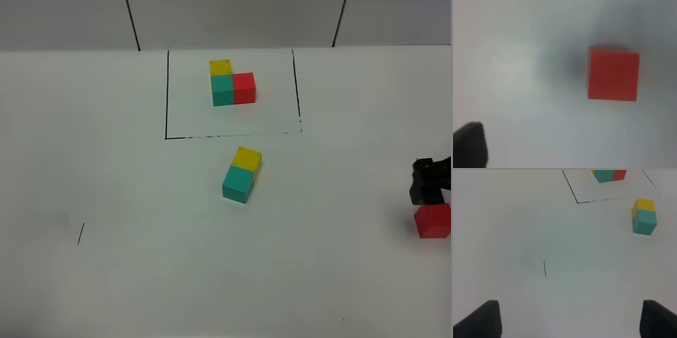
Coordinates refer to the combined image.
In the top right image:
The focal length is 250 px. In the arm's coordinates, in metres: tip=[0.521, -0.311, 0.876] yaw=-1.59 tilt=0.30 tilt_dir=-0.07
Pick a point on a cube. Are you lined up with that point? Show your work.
Cube: pixel (614, 74)
Where the gripper would land: (580, 90)
Gap right in the image ≈ 0.026 m
Gap up in the image ≈ 0.018 m
Image right, in the arm's axes = (cos(yaw), sin(yaw)) = (cos(-1.59), sin(-1.59)) = (-0.019, -1.000)
Image up, in the arm's axes = (-sin(yaw), cos(yaw)) = (1.000, -0.019)
Move = gap right * image right + gap up * image up = 0.026 * (-0.019, -1.000) + 0.018 * (1.000, -0.019) = (0.018, -0.026) m
New position = tip + move = (0.521, -0.311) + (0.018, -0.026) = (0.539, -0.337) m
Length of the move = sqrt(0.018^2 + (-0.026)^2) = 0.032 m
Lined up (within 0.02 m)? 0.032 >= 0.02, so no
